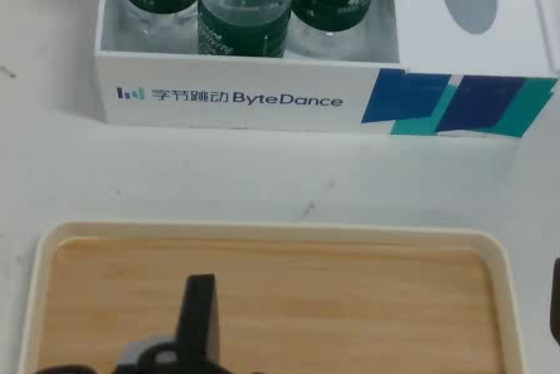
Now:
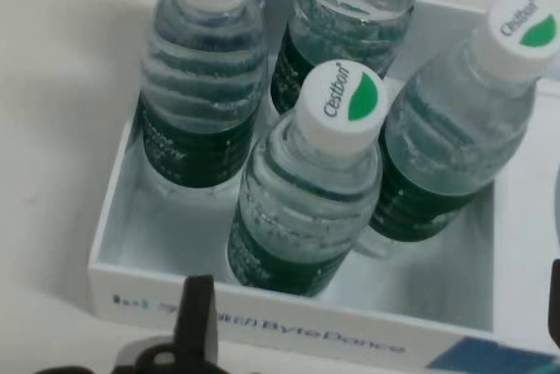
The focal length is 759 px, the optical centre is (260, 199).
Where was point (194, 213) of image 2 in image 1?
[169, 43]
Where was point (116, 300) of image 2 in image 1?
[119, 93]
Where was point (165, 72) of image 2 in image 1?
out of view
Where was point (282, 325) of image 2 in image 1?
[247, 95]
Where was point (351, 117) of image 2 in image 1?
out of view
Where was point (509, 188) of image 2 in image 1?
out of view
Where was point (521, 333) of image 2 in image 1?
[422, 64]
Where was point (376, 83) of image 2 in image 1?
out of view
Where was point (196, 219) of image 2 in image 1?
[172, 47]
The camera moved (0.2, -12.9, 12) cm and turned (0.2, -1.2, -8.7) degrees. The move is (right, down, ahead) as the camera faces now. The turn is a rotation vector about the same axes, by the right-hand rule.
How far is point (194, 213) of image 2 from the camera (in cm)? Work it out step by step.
Same point in image 1: (169, 43)
Lens distortion: small
With the camera's turn undone = (169, 43) rotated by (-0.2, 1.2, 8.7) degrees = (209, 35)
Parallax in y = 35 - 213 = -178 px
Pixels from centre = 35 - 199 = -164 px
Depth = (focal length * move down - pixels from centre * move ahead) / parallax = (759 * (-12.9) - (-164) * 12) / (-178) = (-9791.1 - (-1968)) / (-178) = -7823.1 / (-178) = 44.0 cm
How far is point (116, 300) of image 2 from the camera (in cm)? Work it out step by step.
Same point in image 1: (119, 93)
Lens distortion: small
With the camera's turn undone = (119, 93) rotated by (-0.2, 1.2, 8.7) degrees = (153, 77)
Parallax in y = 77 - 300 = -223 px
Pixels from centre = 77 - 199 = -122 px
Depth = (focal length * move down - pixels from centre * move ahead) / parallax = (759 * (-12.9) - (-122) * 12) / (-223) = (-9791.1 - (-1464)) / (-223) = -8327.1 / (-223) = 37.3 cm
